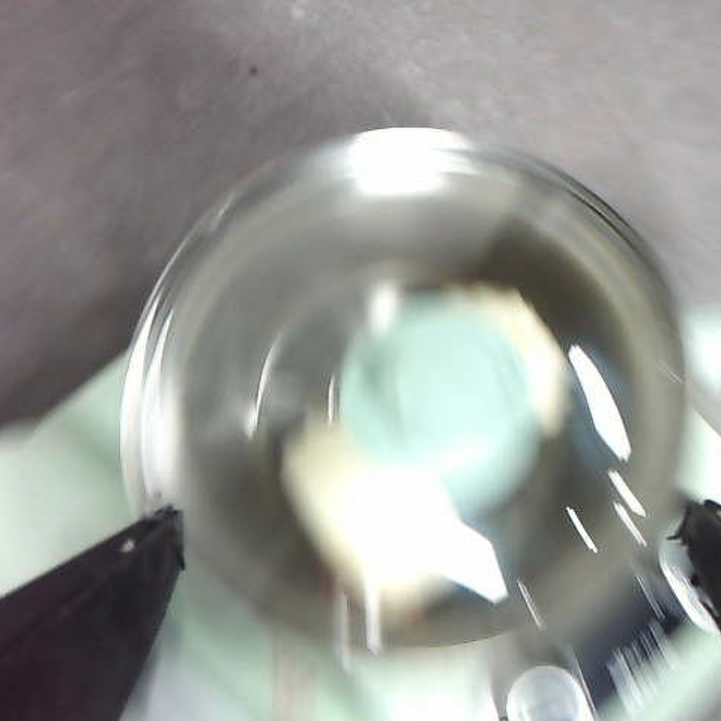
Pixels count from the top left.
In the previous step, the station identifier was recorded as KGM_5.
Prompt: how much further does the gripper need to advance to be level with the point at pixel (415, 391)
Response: Roughly 4.3 centimeters

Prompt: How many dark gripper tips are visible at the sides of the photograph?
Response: There are two dark gripper tips visible.

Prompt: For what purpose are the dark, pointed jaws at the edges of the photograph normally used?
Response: Gripping and holding objects

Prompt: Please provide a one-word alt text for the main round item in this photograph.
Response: Glassware

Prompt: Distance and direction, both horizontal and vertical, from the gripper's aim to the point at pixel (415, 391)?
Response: 0.7 centimeters to the left; 0.8 centimeters up

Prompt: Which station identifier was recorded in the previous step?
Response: KGM_5

